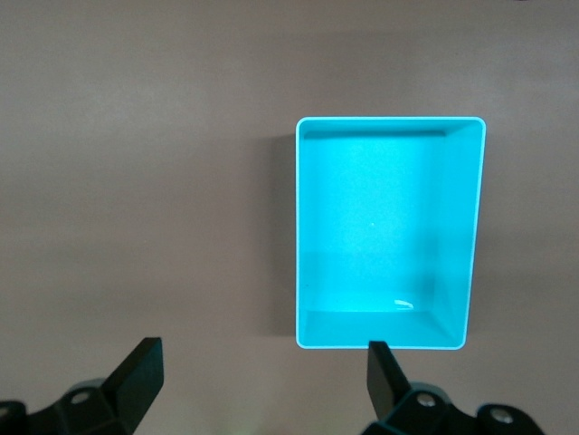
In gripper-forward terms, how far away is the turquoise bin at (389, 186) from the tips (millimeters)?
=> 391 mm
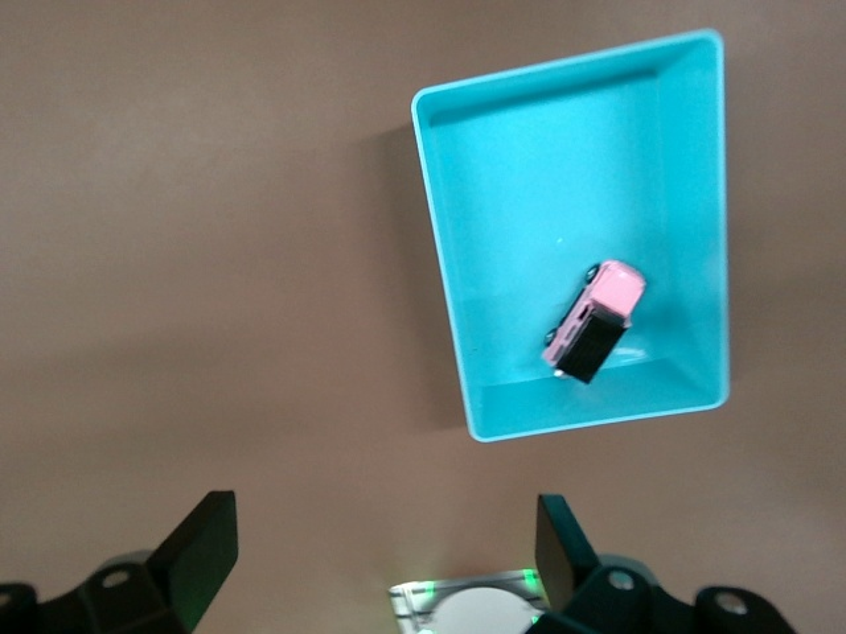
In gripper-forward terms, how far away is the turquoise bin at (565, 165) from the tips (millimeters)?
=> 368 mm
